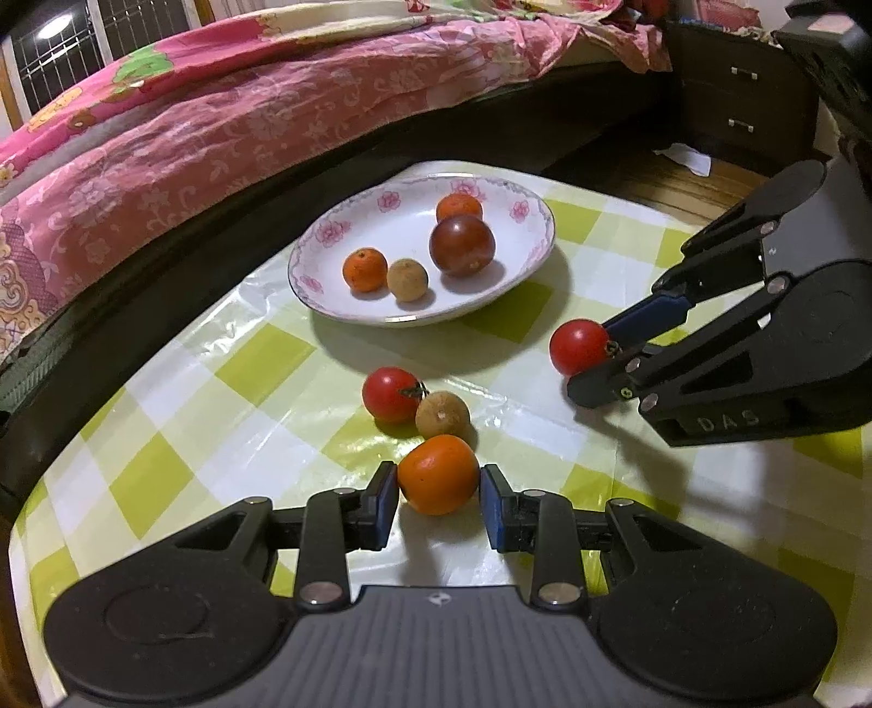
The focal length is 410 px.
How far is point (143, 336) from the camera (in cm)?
25.6
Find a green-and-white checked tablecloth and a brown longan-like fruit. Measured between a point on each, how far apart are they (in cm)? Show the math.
Green-and-white checked tablecloth: pixel (180, 480), depth ~ 19.3 cm
Brown longan-like fruit: pixel (441, 413), depth ~ 17.8 cm
Offset in the image plane ~ 15.6 cm
Depth offset = 19.3 - 17.8 = 1.5 cm
Distance = sqrt(offset in the image plane**2 + depth offset**2) = sqrt(15.6**2 + 1.5**2) = 15.7 cm
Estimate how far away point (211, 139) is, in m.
0.245
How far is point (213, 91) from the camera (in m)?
0.247
